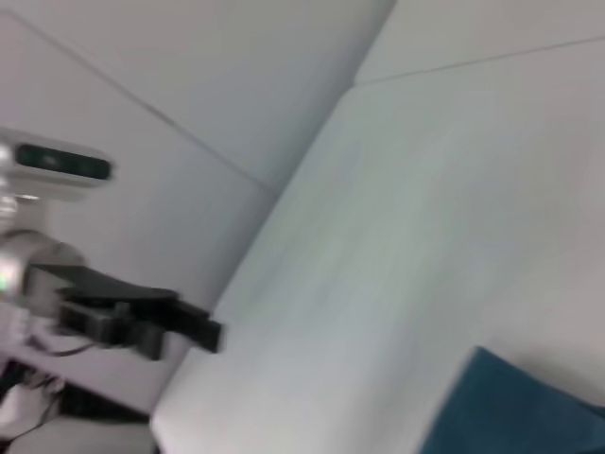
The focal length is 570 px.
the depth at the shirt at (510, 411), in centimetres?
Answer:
About 37.6 cm.
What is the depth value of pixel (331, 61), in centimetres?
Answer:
About 95.1 cm.
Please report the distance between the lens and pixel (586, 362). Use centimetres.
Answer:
About 36.9 cm.
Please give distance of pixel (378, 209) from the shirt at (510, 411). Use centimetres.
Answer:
About 32.4 cm.
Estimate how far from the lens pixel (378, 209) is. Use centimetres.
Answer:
About 66.3 cm.
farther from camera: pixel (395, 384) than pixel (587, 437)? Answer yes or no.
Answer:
Yes.
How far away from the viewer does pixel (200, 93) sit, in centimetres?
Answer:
About 87.0 cm.
